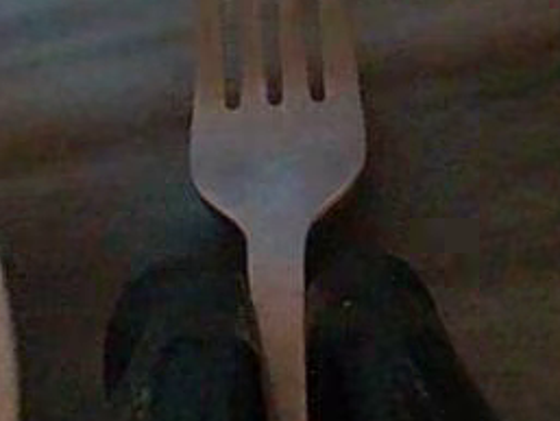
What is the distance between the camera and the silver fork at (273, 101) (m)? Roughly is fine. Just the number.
0.13
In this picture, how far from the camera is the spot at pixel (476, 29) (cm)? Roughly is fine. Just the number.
13
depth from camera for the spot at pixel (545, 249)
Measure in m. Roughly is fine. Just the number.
0.11
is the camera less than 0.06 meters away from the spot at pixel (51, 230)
Nope.
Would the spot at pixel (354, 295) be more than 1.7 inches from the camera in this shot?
Yep.
